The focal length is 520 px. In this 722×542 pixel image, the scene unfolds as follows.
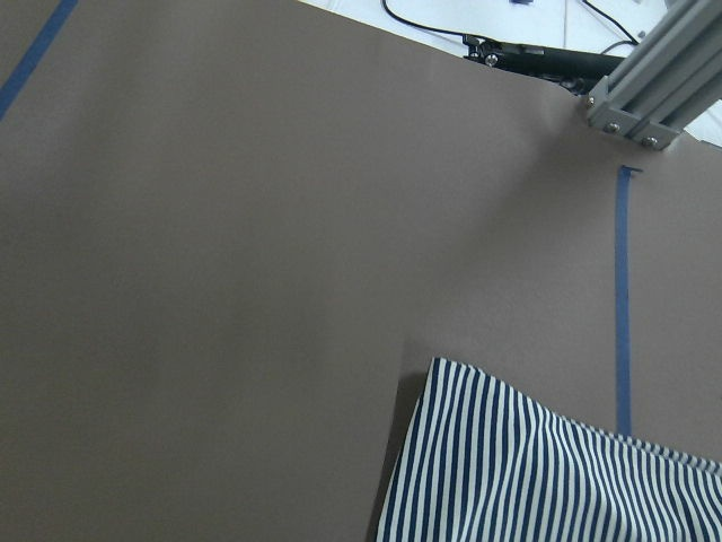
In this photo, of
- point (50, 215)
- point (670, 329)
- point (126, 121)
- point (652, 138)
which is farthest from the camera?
point (652, 138)

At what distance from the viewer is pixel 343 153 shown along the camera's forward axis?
340mm

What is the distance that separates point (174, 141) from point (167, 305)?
10.4 centimetres

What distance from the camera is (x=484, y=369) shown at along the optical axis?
0.31 meters

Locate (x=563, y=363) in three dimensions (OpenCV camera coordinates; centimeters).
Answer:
(12.3, 5.4, 31.9)

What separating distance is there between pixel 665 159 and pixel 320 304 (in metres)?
0.30

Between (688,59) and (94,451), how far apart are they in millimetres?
408

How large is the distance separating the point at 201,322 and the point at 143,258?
4.8 centimetres

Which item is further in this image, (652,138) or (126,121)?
(652,138)

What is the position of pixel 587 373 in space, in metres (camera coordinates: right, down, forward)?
(0.138, 0.060, 0.320)

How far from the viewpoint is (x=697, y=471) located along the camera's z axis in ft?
1.01

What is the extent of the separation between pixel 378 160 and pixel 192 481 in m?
0.22

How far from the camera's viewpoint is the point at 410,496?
266 mm

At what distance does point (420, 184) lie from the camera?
345 millimetres

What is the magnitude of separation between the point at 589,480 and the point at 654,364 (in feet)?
0.32

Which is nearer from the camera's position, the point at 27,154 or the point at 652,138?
the point at 27,154

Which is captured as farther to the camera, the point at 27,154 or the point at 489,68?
the point at 489,68

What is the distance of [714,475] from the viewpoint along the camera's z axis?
1.017 feet

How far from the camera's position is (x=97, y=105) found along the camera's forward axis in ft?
1.02

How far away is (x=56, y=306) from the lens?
0.863 ft

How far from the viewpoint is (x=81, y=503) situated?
0.23 m

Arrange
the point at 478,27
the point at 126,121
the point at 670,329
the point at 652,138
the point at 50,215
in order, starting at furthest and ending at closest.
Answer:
the point at 478,27 > the point at 652,138 > the point at 670,329 > the point at 126,121 > the point at 50,215

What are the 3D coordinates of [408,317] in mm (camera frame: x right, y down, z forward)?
(28, 26, 306)
